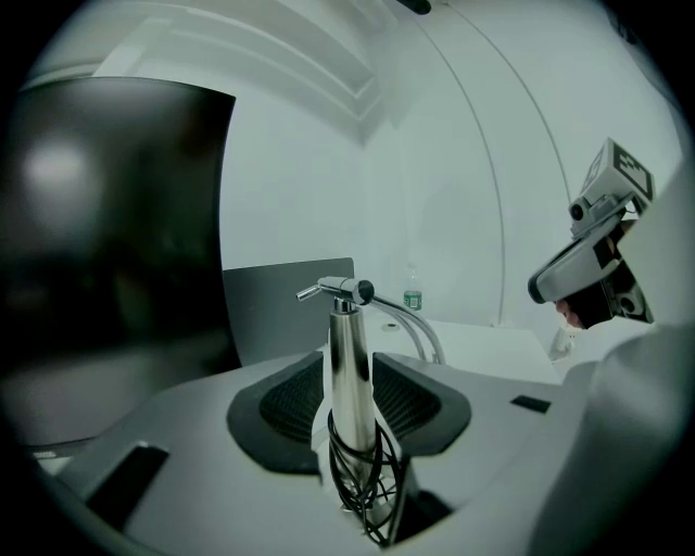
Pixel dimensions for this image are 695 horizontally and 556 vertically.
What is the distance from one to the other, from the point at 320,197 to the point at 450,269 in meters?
0.561

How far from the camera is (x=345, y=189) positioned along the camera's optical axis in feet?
1.887

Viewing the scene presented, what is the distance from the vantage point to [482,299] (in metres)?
0.535

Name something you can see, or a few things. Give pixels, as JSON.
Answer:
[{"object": "black cord", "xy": [366, 482]}]

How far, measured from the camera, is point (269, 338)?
0.314 meters

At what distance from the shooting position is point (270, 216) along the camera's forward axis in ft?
1.184

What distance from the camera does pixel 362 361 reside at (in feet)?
0.317

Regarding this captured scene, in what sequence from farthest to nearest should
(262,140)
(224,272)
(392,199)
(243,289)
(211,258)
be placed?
(392,199) → (262,140) → (243,289) → (224,272) → (211,258)

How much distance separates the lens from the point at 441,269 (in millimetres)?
626

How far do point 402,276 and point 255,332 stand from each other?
0.600 meters

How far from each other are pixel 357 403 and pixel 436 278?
2.177ft

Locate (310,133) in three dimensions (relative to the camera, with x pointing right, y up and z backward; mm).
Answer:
(-124, 471, -426)

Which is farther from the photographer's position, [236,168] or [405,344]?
[405,344]

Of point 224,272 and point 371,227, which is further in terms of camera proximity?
point 371,227

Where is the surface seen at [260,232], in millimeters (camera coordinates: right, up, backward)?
(-201, 101, -342)

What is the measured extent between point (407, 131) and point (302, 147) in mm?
530

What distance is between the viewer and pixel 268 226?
0.358 meters

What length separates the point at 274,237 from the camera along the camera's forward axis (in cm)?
37.0
